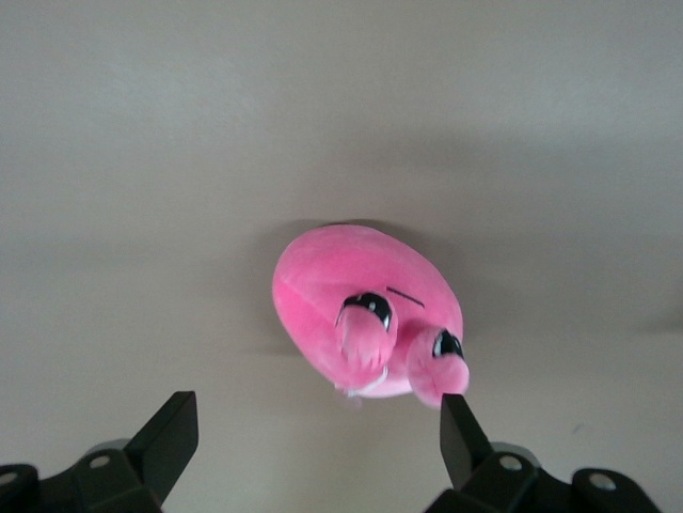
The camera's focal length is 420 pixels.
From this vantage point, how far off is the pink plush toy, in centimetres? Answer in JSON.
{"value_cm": 28.2}

